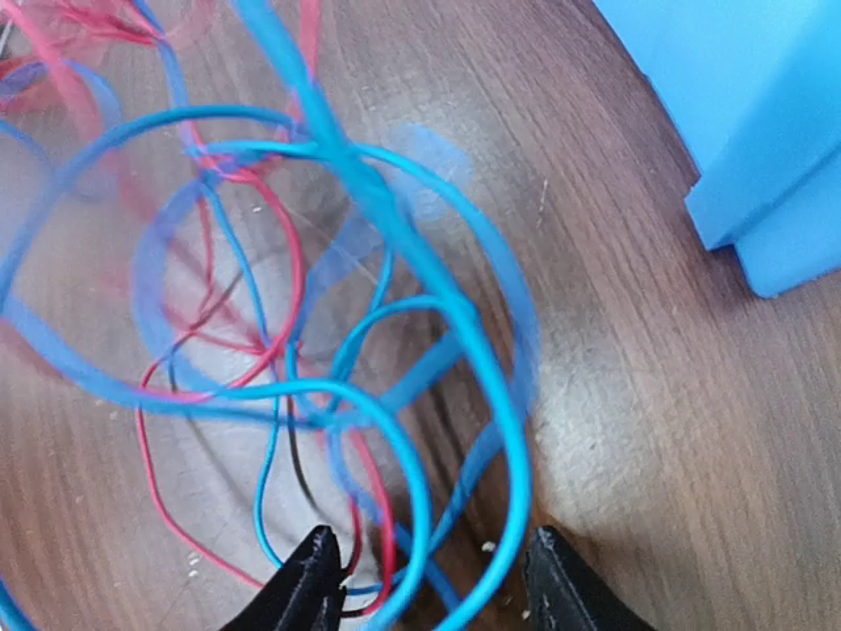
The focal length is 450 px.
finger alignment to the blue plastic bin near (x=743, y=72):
Right 6.7 centimetres / up 10.6 centimetres
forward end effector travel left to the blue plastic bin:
2.2 centimetres
